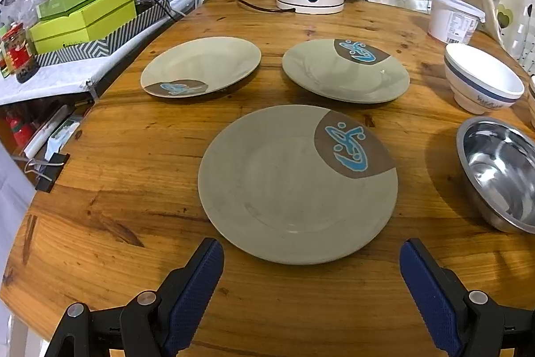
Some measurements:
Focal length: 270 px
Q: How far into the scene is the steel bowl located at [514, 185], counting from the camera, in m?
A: 0.21 metres.
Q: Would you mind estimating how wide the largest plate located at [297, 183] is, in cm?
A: 15 centimetres.
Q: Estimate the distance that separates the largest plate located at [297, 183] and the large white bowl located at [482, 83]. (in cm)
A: 22 centimetres.
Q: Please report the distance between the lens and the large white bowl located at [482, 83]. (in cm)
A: 23 centimetres.
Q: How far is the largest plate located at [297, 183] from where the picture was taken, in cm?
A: 20 centimetres.
